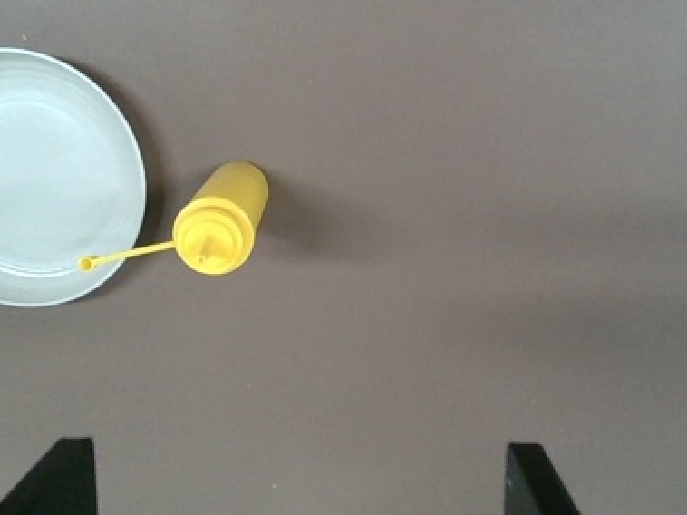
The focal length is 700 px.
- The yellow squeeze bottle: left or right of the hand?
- Left, I think.
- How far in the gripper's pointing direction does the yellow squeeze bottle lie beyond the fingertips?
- I'd say 23.9cm.
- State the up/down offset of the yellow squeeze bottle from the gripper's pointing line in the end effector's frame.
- Moving 2.1cm up aligns it.
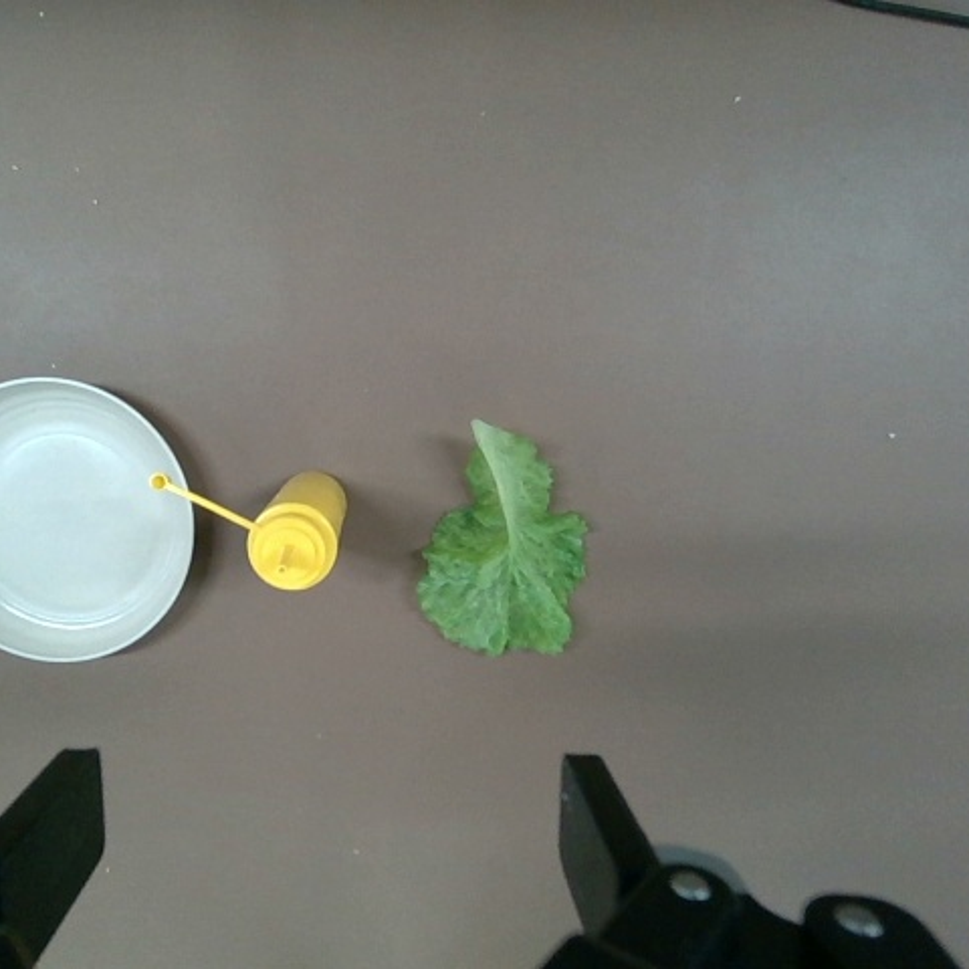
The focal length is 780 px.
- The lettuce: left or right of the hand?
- Right, I think.
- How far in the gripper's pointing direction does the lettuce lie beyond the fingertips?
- I'd say 36.4cm.
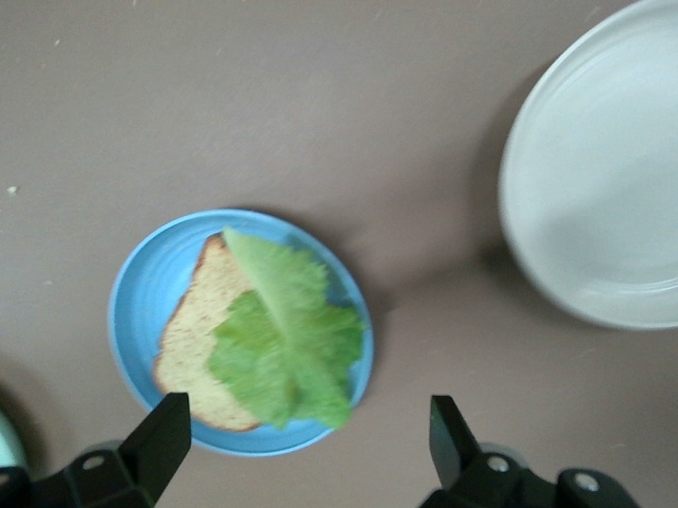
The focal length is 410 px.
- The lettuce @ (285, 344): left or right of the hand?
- Left, I think.
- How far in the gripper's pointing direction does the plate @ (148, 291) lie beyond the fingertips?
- I'd say 15.9cm.
